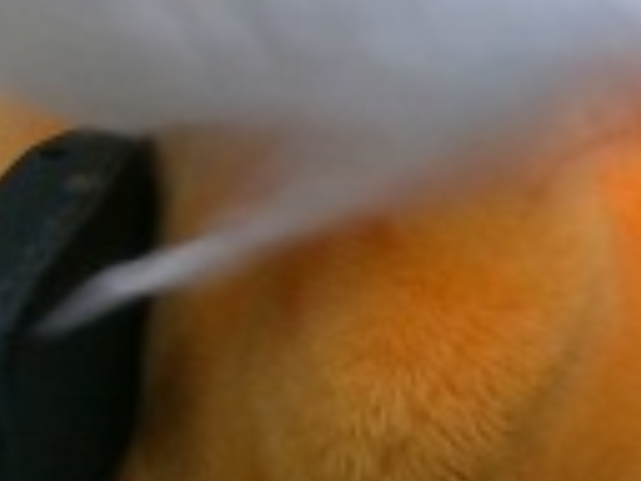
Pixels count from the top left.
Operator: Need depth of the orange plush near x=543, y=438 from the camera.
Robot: approximately 0.066 metres
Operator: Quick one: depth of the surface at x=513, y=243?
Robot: approximately 0.068 metres
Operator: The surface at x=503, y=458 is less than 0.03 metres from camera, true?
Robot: no
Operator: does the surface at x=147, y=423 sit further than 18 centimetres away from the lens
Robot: no
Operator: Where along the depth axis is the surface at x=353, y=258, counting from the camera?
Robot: approximately 0.071 metres
